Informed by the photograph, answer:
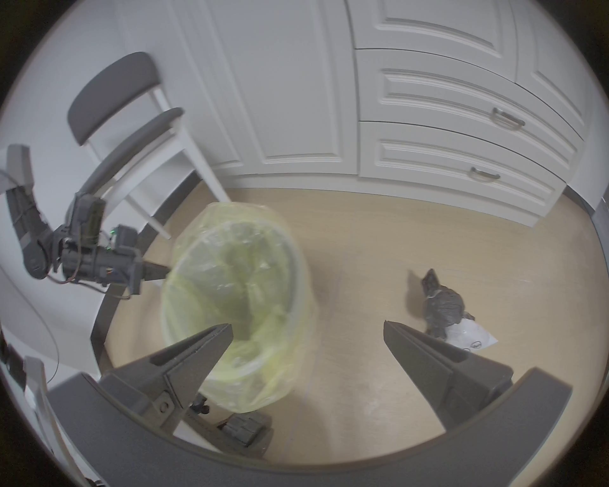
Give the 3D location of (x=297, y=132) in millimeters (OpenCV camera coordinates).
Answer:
(-19, -341, 447)

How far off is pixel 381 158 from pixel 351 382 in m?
0.580

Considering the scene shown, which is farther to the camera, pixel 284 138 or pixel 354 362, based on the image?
pixel 284 138

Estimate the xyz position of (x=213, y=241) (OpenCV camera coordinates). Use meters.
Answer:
(-0.151, -0.004, 0.252)

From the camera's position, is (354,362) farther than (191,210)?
No

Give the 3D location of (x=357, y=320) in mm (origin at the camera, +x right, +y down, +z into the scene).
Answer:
(125, 178, 351)

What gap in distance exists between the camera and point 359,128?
14.90 inches

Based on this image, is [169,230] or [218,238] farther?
[169,230]

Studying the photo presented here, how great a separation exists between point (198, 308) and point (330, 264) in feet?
1.092

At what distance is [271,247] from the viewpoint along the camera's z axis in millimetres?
219

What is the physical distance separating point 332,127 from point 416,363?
0.516 m

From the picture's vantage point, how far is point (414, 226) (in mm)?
455

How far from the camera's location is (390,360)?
0.283 metres

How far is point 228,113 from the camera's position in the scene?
0.433 meters

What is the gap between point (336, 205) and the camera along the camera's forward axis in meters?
0.568

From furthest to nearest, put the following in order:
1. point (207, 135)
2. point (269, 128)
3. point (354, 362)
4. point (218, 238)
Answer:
point (207, 135) → point (269, 128) → point (354, 362) → point (218, 238)

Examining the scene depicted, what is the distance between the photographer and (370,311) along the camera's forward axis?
1.169 feet

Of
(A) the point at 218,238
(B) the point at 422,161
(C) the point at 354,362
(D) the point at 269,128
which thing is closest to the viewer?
(A) the point at 218,238

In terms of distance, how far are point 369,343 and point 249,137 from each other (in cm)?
71.2

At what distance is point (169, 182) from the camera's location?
75.4 cm

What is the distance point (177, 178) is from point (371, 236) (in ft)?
3.532

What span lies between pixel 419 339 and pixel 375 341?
32.3cm

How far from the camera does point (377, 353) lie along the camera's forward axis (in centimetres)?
30.0
